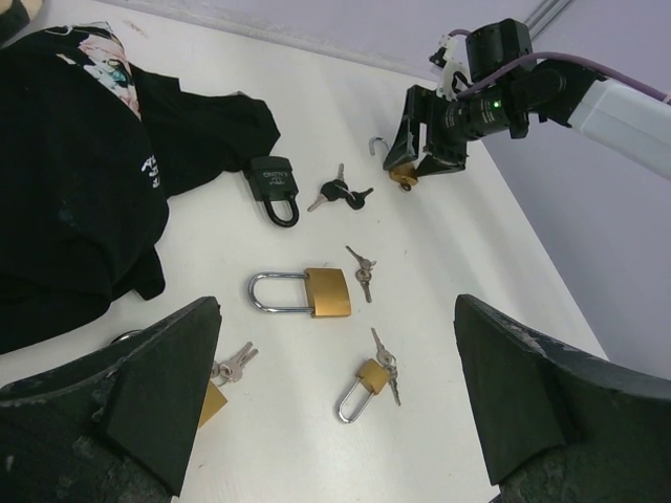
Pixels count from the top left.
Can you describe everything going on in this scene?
Several padlocks, most of them brass-coloured and one dark, are spread over a white table with small bunches of keys beside them. A crumpled black garment lies on the left, and a robot arm's gripper at the upper right is reaching down to a brass-coloured lock. Two dark gripper fingers belonging to the camera's own side show at the bottom corners.
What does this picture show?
It shows a robot workspace with padlocks, keys and a black garment on a white table, while another robot gripper handles a lock at the far side.
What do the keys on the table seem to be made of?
Mostly silvery metal, some with black plastic heads.
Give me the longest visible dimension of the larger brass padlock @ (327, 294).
about 112 millimetres
